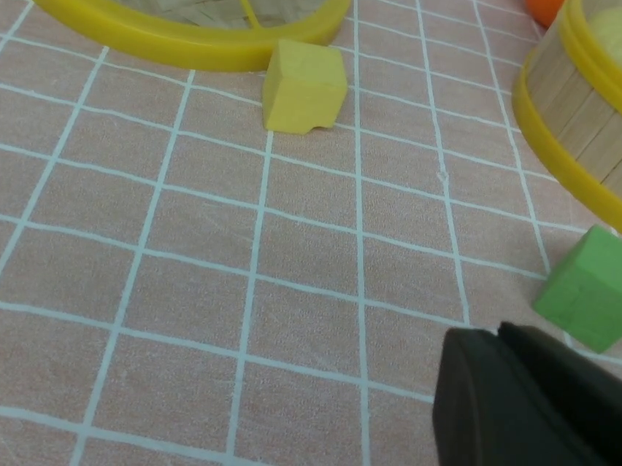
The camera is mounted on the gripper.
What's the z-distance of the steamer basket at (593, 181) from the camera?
35.8 centimetres.
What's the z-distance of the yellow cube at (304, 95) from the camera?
33.0 centimetres.
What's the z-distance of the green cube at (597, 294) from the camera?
28.1 centimetres.
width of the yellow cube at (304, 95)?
4.4 centimetres.
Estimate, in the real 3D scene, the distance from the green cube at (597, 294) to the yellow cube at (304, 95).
15.9 centimetres.
